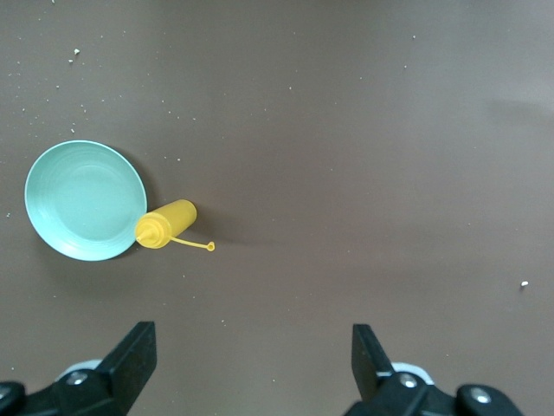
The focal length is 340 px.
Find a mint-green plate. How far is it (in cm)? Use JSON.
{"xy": [85, 195], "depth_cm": 55.8}
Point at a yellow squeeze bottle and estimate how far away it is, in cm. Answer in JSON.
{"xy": [158, 227], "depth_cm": 41.9}
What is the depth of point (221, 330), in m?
0.607
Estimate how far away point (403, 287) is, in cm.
59.5
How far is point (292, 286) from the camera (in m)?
0.592
